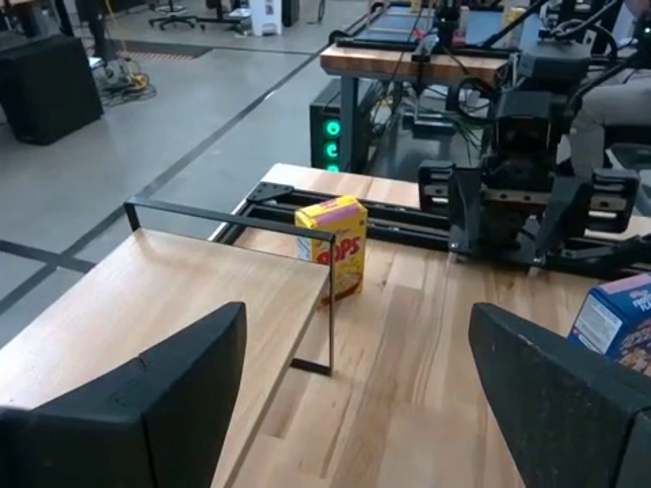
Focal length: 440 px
The spot at column 153, row 385 appears at a camera distance of 6 cm.
From the lens, the spot at column 7, row 187 is about 250 cm away.
The spot at column 42, row 159 sits 279 cm from the camera.
In this photo, of the spot at column 398, row 283 and the spot at column 469, row 465, the one closer to the camera is the spot at column 469, row 465.
Looking through the camera, the spot at column 357, row 336 is about 51 cm away.
The direct distance between the spot at column 469, row 465 and the spot at column 7, row 187 works out to 293 cm.
In this image, the depth of the spot at column 292, row 281 is roughly 36 cm.
